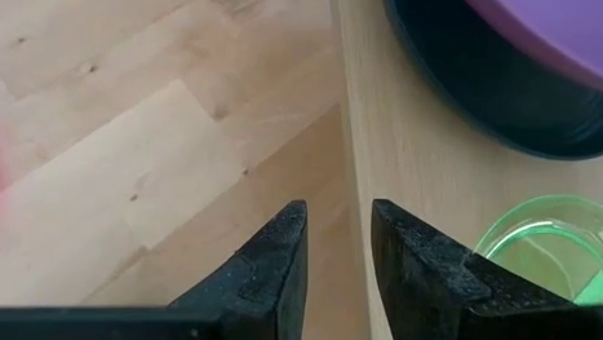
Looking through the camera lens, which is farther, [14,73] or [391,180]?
[14,73]

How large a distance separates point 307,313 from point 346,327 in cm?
3.6

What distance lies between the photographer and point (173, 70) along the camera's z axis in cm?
33.1

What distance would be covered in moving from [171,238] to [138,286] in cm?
3.9

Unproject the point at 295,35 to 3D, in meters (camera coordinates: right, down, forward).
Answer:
(-0.006, -0.120, 0.368)

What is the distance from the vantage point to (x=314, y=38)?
373mm

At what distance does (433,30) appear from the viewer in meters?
0.203

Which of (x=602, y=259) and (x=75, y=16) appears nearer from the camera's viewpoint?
(x=602, y=259)

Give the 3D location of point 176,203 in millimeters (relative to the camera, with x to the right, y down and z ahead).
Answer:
(-95, 25, 319)

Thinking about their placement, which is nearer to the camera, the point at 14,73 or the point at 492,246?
the point at 492,246

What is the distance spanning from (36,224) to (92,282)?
5.5 centimetres

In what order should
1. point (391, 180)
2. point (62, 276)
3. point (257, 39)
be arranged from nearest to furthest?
point (391, 180), point (62, 276), point (257, 39)

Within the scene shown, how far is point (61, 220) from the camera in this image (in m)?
0.295

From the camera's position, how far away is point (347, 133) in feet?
0.698

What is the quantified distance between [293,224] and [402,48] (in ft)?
0.547

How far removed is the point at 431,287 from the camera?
0.069 meters

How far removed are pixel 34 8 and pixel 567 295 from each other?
16.02 inches

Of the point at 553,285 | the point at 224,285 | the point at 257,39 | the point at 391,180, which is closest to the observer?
the point at 224,285

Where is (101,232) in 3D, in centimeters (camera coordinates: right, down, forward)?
(-14.3, 4.4, 30.2)

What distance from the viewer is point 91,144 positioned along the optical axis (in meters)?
0.306

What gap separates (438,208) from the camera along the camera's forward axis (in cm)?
22.0

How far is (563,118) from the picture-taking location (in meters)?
0.229

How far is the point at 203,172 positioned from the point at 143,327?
11.80 inches
